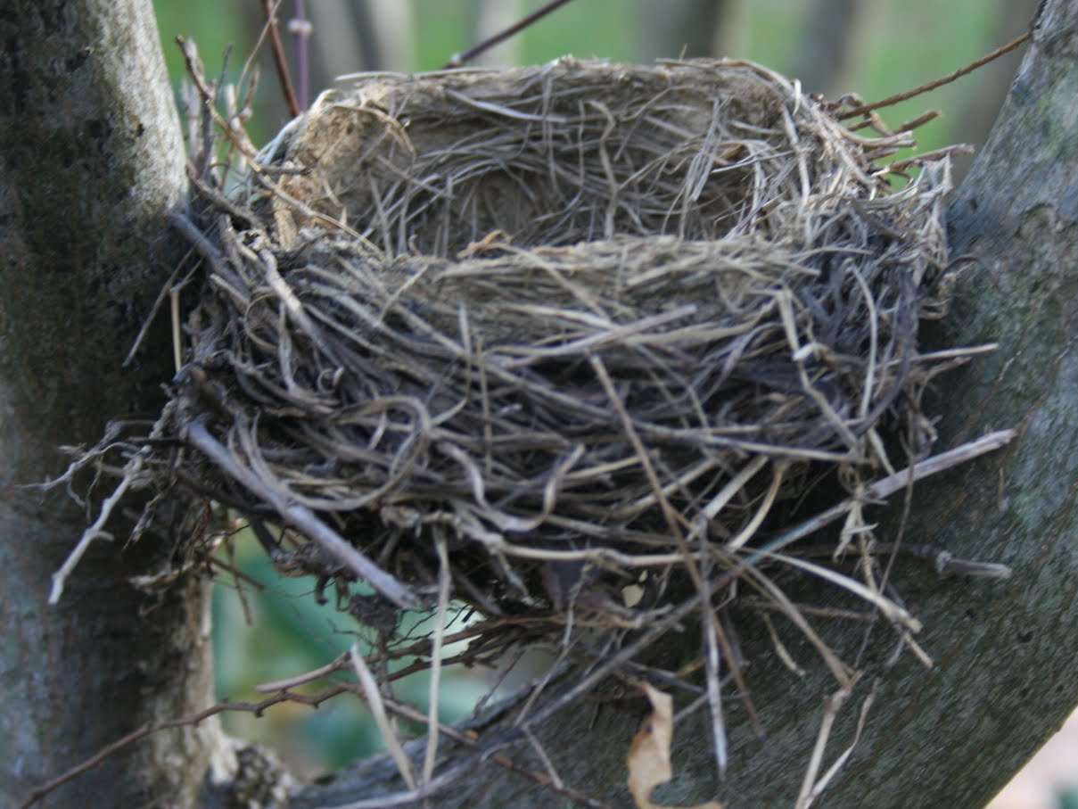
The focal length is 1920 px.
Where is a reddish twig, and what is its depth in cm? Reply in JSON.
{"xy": [273, 26], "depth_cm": 38.2}
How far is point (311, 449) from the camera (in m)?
0.341
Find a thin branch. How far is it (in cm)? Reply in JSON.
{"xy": [301, 520], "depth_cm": 32.5}
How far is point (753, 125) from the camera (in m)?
0.440
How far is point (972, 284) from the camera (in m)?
0.339
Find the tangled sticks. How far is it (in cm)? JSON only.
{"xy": [561, 340], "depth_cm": 34.2}
